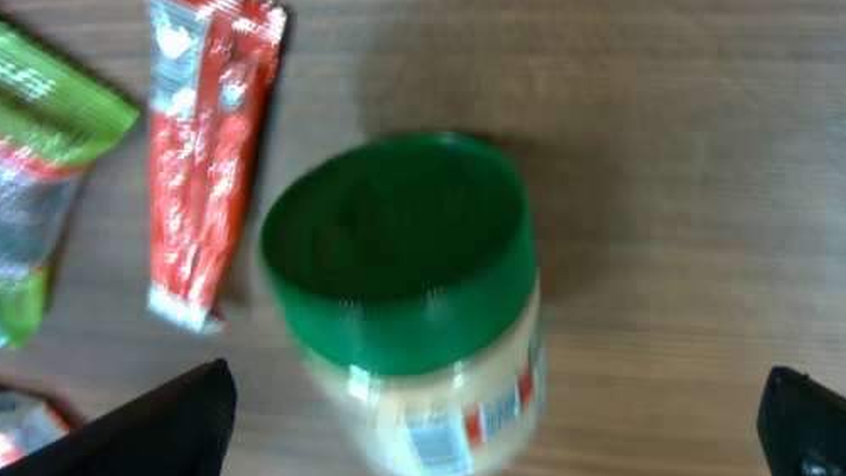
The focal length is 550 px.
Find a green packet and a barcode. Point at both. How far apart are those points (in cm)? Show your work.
Green packet: pixel (46, 117), depth ≈ 16.1 cm
Barcode: pixel (439, 443), depth ≈ 13.4 cm
Difference across the image ≈ 14.6 cm
Depth difference = 16.1 − 13.4 = 2.7 cm
Total distance = √(difference across the image² + depth difference²) = √(14.6² + 2.7²) = 14.8 cm
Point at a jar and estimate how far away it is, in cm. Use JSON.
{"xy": [397, 250], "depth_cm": 12.2}
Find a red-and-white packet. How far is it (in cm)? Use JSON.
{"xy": [218, 24], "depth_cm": 14.3}
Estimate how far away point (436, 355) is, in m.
0.117
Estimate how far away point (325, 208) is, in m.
0.135
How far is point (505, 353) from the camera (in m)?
0.128
